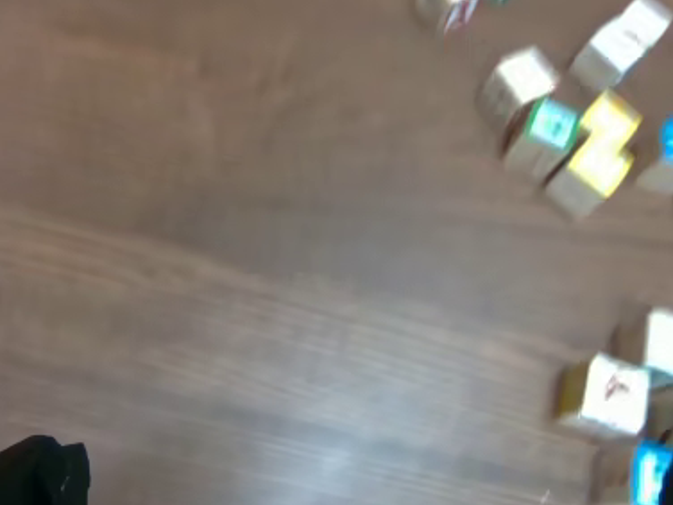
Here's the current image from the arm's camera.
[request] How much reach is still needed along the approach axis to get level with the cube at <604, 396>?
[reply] Roughly 0.158 m ahead of the tips.
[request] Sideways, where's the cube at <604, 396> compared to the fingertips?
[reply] 0.124 m to the right, more or less.
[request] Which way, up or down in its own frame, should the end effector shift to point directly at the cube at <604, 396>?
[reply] Go down.
